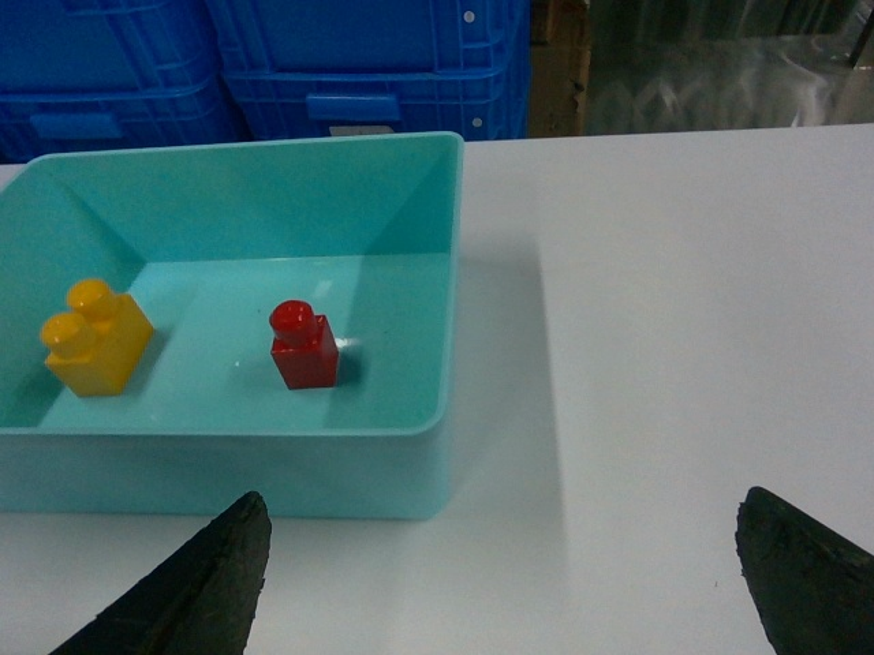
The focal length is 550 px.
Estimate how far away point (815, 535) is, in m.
0.08
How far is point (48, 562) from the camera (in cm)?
29.3
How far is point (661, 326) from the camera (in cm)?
37.1
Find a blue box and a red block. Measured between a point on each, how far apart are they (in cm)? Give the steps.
Blue box: pixel (411, 466), depth ≈ 23.7 cm
Red block: pixel (302, 348), depth ≈ 33.0 cm
Gap in the image plane ≈ 8.7 cm
Depth gap = 33.0 - 23.7 = 9.3 cm
Total distance = sqrt(gap in the image plane^2 + depth gap^2) = sqrt(8.7^2 + 9.3^2) = 12.7 cm
